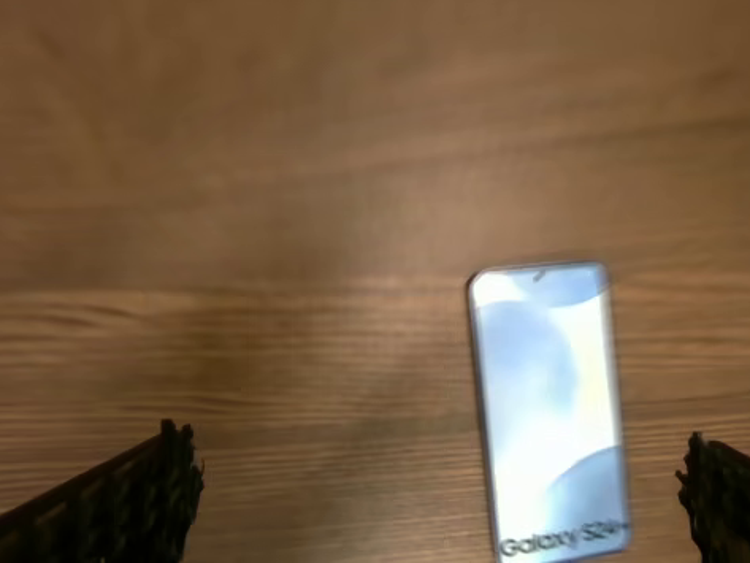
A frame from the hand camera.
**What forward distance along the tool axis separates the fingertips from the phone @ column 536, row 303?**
About 170mm.

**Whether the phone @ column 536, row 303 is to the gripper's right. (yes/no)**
Yes.

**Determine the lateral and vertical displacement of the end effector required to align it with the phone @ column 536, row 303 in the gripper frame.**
Right by 49mm / down by 60mm.

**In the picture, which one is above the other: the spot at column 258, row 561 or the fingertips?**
The fingertips.

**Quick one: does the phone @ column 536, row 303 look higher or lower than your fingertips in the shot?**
Higher.

